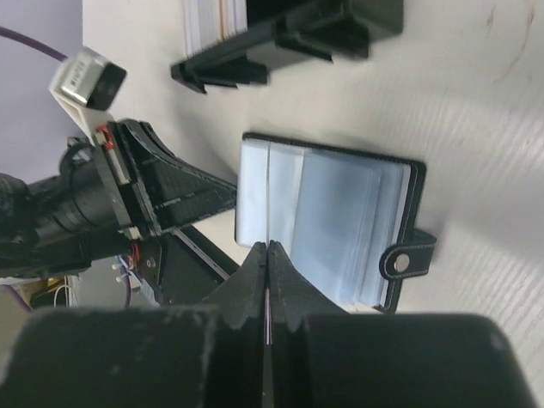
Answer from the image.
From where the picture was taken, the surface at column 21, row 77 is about 23 inches away.
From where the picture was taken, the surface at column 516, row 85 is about 6 inches away.
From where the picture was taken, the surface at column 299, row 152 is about 10 inches away.
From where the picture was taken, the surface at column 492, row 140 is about 7 inches away.
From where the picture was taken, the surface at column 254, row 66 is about 10 inches away.
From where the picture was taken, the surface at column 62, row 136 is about 27 inches away.
